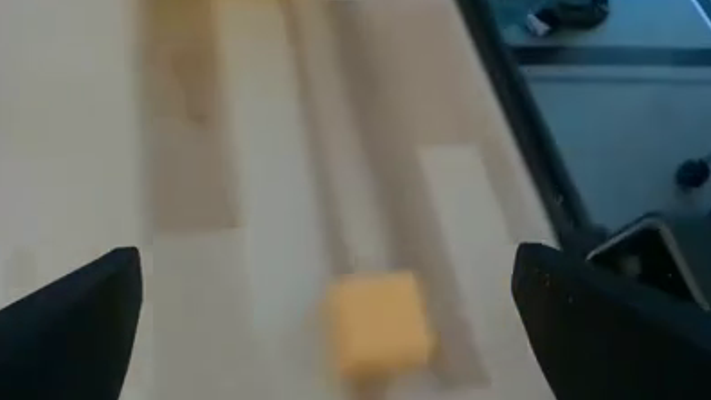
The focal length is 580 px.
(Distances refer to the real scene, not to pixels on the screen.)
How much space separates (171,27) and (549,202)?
0.673ft

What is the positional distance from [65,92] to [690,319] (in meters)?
0.252

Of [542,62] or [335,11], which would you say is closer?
[335,11]

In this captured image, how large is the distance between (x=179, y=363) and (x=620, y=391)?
0.161 meters

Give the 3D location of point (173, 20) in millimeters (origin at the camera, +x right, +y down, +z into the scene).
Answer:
(-95, -93, 289)

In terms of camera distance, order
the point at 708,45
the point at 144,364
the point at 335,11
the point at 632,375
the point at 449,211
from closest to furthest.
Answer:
the point at 632,375, the point at 144,364, the point at 449,211, the point at 335,11, the point at 708,45

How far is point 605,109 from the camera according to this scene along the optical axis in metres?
1.477

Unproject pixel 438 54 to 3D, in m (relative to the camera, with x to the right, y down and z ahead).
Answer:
(0.044, -0.080, 0.325)

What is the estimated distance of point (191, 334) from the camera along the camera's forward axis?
8.43 inches

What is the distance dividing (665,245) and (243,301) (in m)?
0.158

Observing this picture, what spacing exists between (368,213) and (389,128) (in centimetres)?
5.1

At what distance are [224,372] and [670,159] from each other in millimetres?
1462

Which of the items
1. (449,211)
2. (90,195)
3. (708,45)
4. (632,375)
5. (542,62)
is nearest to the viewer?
(632,375)

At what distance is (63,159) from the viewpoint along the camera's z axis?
23.4 centimetres

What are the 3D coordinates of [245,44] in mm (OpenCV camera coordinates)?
(-57, -80, 293)

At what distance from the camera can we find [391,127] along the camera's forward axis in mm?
290

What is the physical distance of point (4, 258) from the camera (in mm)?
207

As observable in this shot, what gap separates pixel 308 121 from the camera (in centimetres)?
27.9

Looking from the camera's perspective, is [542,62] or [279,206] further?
[542,62]

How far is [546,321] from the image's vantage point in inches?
4.02

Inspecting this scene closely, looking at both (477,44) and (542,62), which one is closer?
(477,44)

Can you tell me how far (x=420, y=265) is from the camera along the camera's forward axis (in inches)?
10.07

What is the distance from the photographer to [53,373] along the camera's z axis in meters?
0.070
